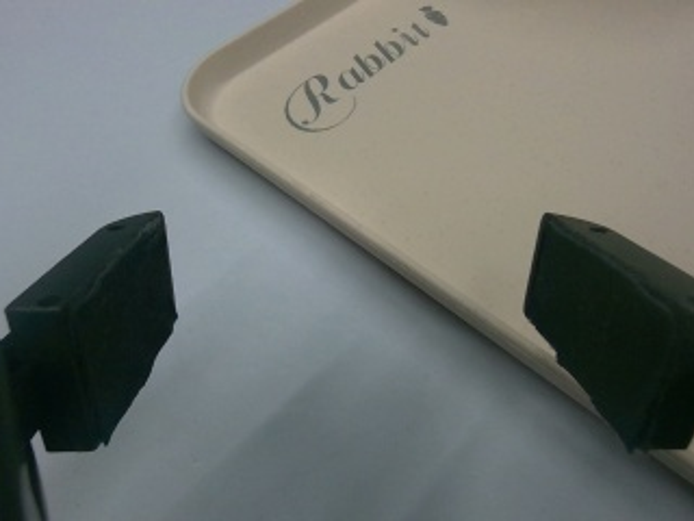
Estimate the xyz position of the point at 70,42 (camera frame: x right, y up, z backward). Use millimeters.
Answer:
(-151, 119, -247)

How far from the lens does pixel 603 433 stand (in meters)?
0.12

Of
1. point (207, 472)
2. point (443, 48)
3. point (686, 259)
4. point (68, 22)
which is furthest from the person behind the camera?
point (68, 22)

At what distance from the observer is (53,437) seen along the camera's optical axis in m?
0.07

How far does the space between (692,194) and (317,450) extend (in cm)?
13.9

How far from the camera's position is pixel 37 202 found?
6.99 inches

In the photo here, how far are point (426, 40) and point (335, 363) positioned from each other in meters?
0.16

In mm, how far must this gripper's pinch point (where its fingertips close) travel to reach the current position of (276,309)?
45

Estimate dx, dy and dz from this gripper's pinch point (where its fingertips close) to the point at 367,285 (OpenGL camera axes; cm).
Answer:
(0.7, -1.2, -3.8)

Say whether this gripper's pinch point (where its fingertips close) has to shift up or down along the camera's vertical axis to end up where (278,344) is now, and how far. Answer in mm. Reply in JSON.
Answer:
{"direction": "down", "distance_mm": 29}

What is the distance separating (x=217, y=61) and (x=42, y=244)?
0.342 ft

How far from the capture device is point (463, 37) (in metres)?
0.21

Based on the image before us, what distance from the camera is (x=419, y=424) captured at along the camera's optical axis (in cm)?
12.1

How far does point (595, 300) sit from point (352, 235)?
0.08 m

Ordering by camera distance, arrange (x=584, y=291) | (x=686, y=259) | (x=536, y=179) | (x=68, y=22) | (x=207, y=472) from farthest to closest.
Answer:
1. (x=68, y=22)
2. (x=536, y=179)
3. (x=686, y=259)
4. (x=207, y=472)
5. (x=584, y=291)

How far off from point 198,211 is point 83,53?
0.14 meters

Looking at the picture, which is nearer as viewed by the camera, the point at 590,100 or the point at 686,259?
the point at 686,259

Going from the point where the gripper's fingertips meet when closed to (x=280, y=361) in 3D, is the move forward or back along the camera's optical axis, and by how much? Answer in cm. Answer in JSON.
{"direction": "forward", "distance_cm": 2.5}

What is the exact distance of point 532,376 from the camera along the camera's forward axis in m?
0.13

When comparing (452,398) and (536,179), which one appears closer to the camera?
(452,398)

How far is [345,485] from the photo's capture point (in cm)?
11.3

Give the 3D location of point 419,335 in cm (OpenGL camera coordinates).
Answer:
(2.0, -2.1, -13.5)

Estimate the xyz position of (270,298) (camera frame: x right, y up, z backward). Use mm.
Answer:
(-24, -12, -145)

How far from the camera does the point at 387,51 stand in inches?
8.28

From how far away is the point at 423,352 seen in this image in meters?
0.13

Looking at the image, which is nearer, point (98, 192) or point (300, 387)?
point (300, 387)

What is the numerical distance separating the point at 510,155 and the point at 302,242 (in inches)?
3.13
